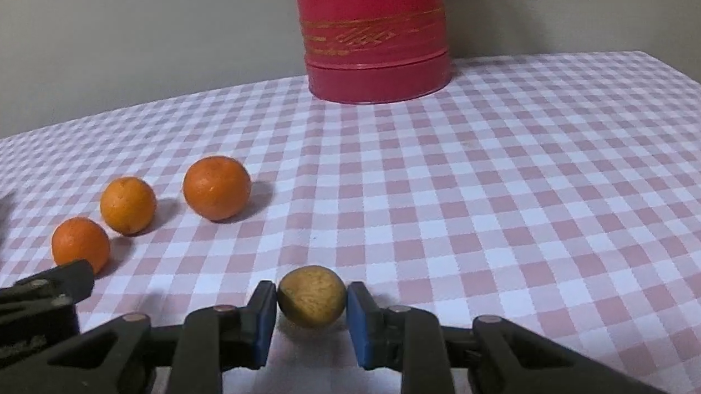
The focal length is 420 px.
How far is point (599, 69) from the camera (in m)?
0.383
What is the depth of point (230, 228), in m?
0.248
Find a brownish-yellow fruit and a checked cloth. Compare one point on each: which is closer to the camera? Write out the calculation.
Brownish-yellow fruit: at (311, 296), depth ≈ 13.7 cm
Checked cloth: at (543, 206), depth ≈ 21.2 cm
Compare the depths: 13.7 < 21.2
Closer to the camera: brownish-yellow fruit
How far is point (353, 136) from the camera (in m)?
0.325
